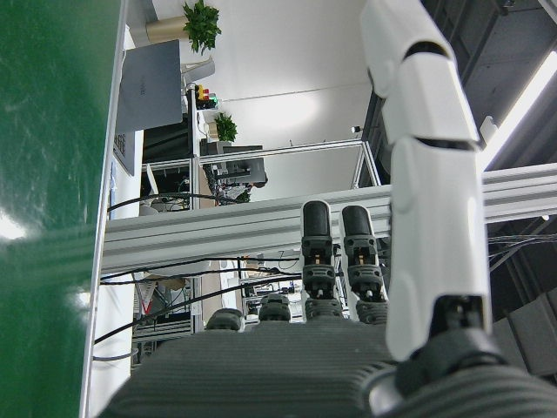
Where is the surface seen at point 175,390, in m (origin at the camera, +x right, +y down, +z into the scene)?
(-0.023, 0.039, 0.088)

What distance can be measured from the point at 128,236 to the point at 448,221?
0.456 m

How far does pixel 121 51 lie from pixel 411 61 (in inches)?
18.27

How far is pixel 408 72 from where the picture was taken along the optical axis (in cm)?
10.0

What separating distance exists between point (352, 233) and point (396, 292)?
0.160 meters

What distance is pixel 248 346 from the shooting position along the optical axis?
0.105m

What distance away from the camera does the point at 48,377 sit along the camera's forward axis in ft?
0.793

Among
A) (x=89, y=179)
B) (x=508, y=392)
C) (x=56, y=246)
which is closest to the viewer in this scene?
(x=508, y=392)

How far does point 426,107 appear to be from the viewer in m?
0.095

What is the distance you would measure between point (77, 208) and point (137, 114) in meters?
0.897

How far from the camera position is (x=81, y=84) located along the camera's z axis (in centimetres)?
33.7

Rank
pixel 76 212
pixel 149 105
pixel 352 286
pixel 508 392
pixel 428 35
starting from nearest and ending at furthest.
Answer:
pixel 508 392 → pixel 428 35 → pixel 352 286 → pixel 76 212 → pixel 149 105

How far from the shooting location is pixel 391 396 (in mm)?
85

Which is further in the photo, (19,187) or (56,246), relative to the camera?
(56,246)

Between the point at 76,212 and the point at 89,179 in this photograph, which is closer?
the point at 76,212

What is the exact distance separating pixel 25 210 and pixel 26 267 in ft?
0.110

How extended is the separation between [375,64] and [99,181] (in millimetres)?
312

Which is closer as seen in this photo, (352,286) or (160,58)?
(352,286)

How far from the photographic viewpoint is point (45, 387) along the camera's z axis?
239mm

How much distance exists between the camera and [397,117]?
0.099 m

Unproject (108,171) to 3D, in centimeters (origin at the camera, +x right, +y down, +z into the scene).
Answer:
(-16.4, -3.9, 38.5)

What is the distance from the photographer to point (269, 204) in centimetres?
50.0

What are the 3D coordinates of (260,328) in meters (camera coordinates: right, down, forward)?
(-0.006, 0.034, 0.117)
